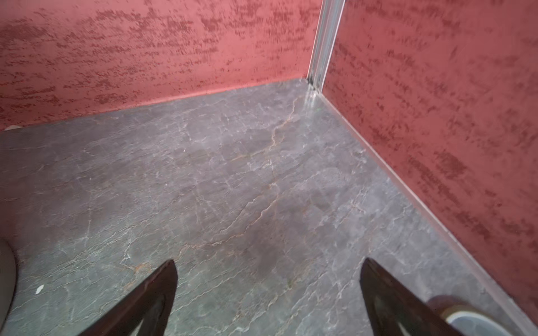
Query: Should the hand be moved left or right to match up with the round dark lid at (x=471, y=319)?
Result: I'm going with right.
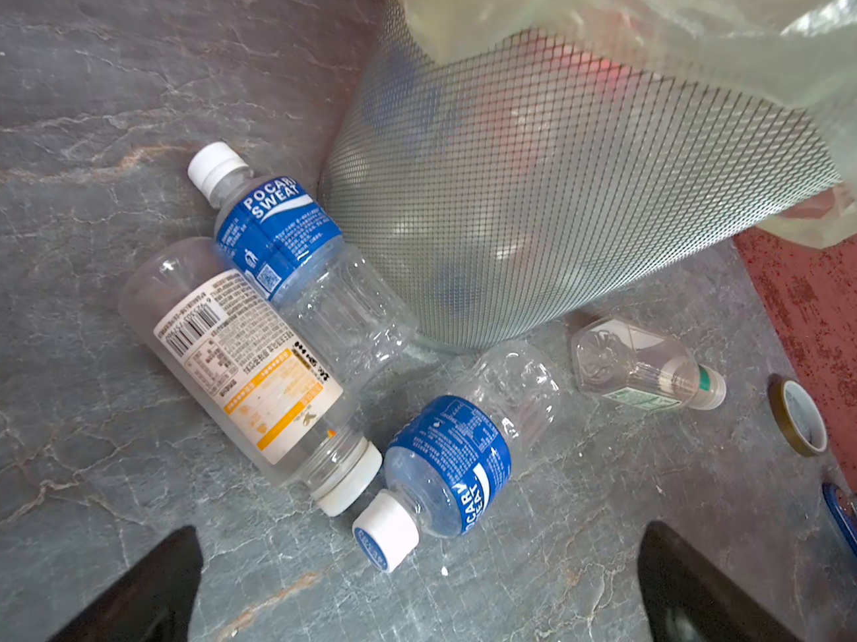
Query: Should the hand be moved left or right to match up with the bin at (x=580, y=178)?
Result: I'm going with right.
